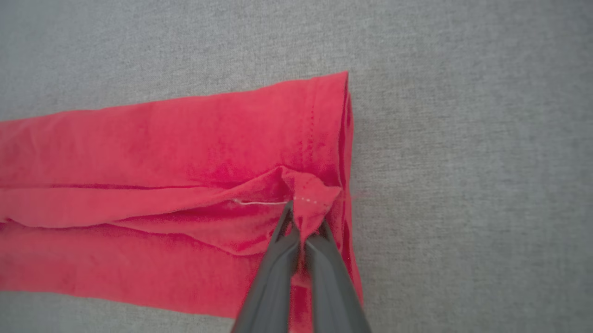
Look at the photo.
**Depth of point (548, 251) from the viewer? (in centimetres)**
9.0 centimetres.

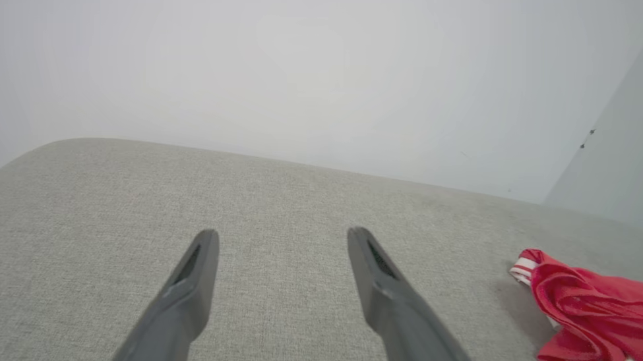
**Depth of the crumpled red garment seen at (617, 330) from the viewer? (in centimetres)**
26.3 centimetres.

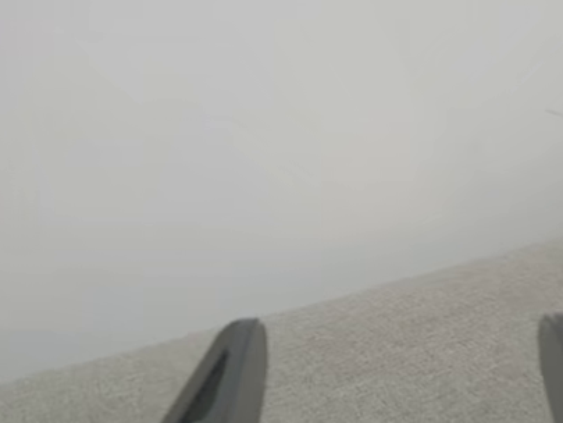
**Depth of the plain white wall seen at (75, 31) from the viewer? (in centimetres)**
38.1 centimetres.

